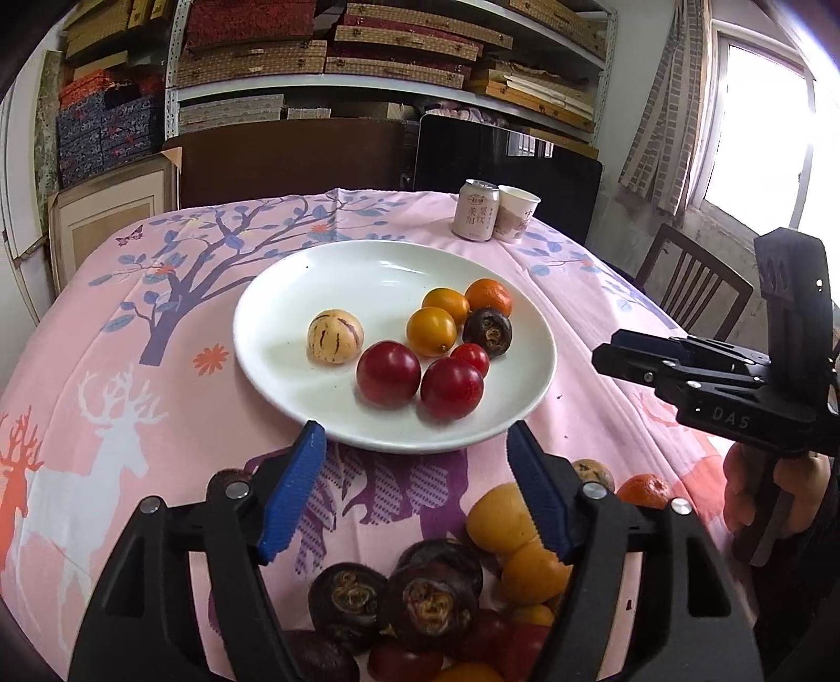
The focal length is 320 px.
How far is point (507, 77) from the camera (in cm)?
93.3
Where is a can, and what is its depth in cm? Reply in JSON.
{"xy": [475, 210], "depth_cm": 45.1}
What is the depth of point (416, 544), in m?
0.135
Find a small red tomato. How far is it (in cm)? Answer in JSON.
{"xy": [471, 357], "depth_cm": 21.8}
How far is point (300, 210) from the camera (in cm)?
47.6
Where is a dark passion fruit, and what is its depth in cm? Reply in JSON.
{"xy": [487, 331], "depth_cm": 24.9}
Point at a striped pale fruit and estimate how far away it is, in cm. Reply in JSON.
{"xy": [335, 336], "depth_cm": 21.3}
